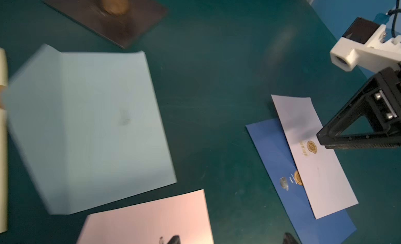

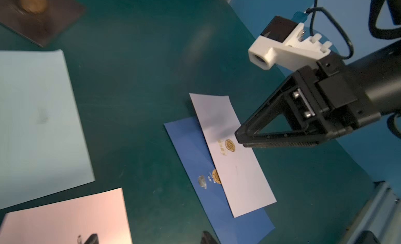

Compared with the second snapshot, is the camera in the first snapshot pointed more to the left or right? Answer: Left.
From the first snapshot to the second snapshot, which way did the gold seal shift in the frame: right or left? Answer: Left.
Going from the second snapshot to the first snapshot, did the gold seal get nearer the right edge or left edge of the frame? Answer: Right edge.
